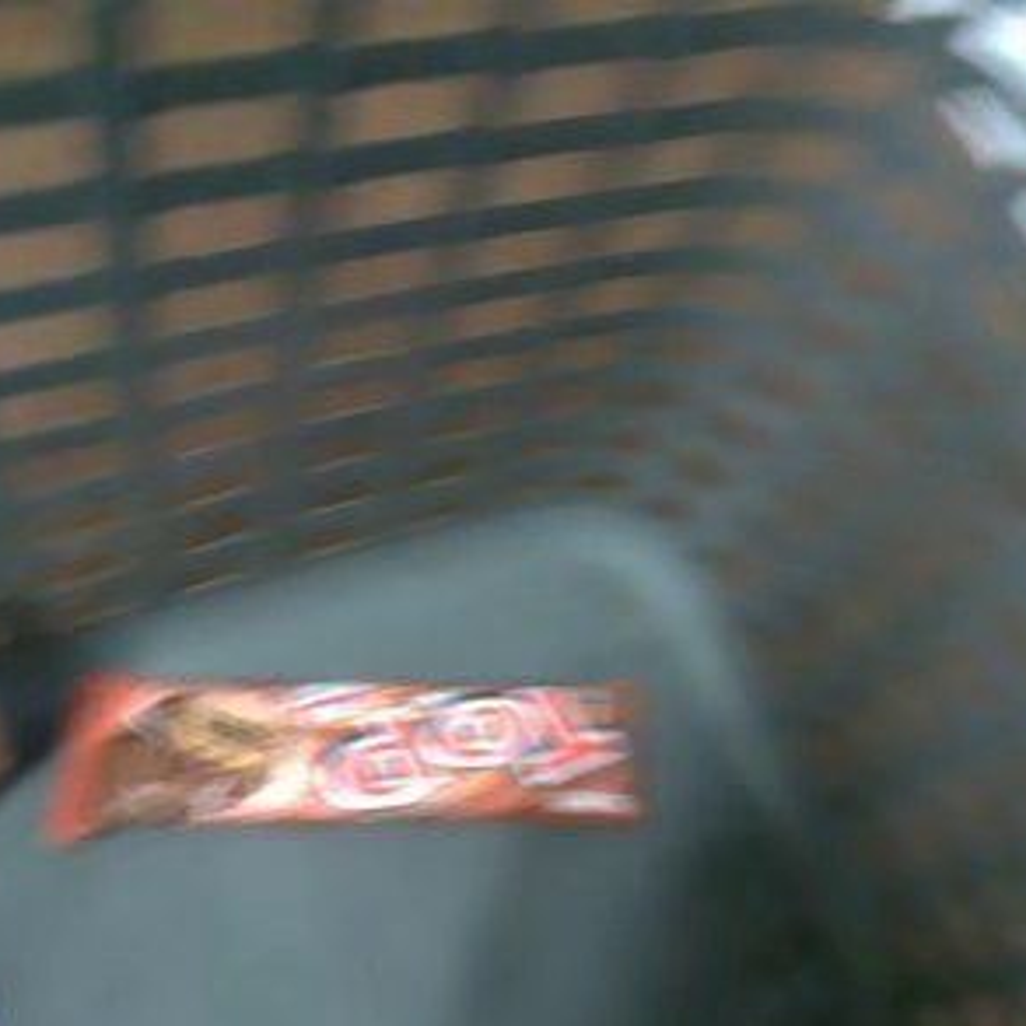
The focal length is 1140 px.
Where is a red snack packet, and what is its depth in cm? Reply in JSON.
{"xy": [183, 751], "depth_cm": 32.8}
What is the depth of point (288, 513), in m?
0.33
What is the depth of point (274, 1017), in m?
0.32
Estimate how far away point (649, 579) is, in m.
0.41
